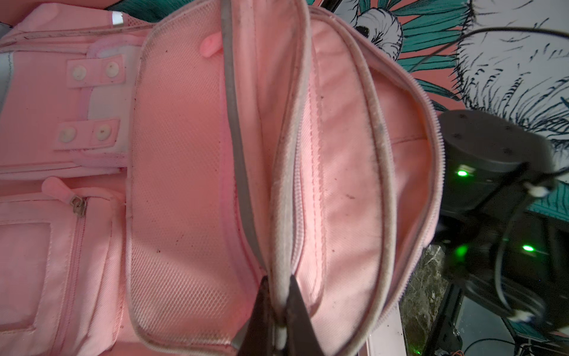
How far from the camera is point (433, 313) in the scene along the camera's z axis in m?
0.449

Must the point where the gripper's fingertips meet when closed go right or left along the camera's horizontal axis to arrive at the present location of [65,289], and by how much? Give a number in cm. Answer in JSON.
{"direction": "left", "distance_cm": 17.7}

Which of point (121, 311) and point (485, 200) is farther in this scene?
point (121, 311)

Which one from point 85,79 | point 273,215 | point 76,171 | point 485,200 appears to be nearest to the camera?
point 273,215

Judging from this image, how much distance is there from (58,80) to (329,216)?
0.326 m

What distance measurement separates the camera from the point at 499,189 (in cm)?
12.8

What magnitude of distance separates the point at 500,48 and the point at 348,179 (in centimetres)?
51.1

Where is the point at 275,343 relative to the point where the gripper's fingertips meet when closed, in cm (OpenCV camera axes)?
(0.0, 0.3, -2.7)

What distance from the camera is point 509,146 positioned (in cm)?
12.7

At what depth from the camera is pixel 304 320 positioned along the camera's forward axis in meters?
0.067

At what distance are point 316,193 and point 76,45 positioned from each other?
1.084 feet

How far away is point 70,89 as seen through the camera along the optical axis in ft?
0.740

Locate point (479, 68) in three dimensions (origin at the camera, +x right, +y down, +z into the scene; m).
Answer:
(0.405, -0.193, 0.400)

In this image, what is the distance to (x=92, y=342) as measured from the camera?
0.163 m

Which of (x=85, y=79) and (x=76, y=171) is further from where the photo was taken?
(x=85, y=79)

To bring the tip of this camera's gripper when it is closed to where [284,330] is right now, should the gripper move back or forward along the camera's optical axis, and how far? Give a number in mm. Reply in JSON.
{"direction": "back", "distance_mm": 23}

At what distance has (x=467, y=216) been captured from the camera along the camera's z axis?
0.472 feet

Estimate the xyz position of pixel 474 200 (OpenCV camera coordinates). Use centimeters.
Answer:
(13.2, 1.8, 13.4)

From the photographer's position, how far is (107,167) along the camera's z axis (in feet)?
0.683

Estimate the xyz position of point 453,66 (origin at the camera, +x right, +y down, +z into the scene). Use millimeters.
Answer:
(375, -211, 427)

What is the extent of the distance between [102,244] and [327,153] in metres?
0.211

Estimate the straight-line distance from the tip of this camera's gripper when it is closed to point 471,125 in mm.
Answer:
159

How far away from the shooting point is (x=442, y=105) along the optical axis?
46.9 cm

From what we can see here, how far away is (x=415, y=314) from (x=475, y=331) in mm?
200

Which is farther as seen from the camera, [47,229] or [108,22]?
[108,22]

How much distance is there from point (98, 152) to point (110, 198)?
0.054 m

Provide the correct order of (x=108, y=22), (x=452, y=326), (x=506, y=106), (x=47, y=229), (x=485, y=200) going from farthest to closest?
(x=452, y=326), (x=506, y=106), (x=108, y=22), (x=47, y=229), (x=485, y=200)
